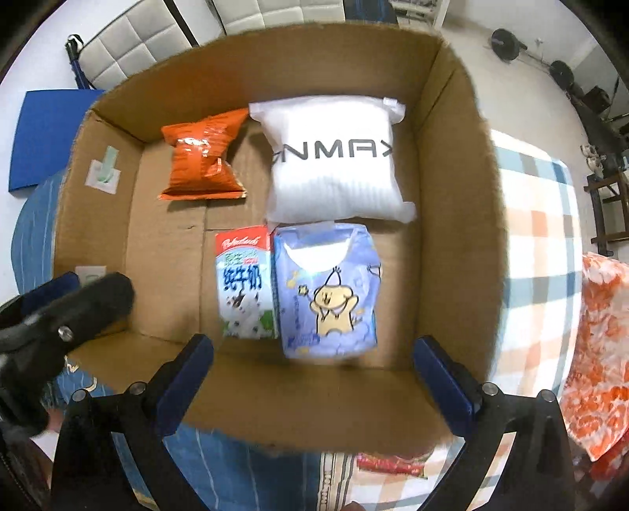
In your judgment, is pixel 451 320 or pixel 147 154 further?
pixel 147 154

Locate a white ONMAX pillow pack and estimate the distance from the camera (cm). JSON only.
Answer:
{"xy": [334, 161], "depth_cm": 13.6}

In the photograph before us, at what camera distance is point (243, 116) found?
0.552 ft

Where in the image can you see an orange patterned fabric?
[598, 354]

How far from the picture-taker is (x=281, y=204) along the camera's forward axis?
0.15 m

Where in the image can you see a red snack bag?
[389, 464]

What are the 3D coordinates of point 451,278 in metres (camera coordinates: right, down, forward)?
(0.086, 0.007, 0.132)

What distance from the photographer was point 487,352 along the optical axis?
8.6 centimetres

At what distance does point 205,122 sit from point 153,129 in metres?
0.10

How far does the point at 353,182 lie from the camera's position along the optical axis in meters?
0.14

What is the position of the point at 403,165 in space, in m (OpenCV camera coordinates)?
(0.078, -0.085, 0.181)

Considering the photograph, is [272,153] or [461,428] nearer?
[461,428]

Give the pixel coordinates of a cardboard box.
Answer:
(452, 220)

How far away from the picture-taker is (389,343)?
184 mm

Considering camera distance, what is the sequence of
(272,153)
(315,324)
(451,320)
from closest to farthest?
1. (451,320)
2. (315,324)
3. (272,153)

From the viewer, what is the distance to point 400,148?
0.18 metres

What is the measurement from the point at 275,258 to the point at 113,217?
0.20 metres

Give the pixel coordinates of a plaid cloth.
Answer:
(539,220)

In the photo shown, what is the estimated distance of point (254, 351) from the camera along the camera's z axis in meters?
0.19

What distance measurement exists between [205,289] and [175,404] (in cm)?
14.7

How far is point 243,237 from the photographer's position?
6.94 inches

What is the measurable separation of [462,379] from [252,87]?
22.8 centimetres

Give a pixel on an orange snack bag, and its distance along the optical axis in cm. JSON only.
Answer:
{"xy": [203, 159], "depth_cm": 15.7}
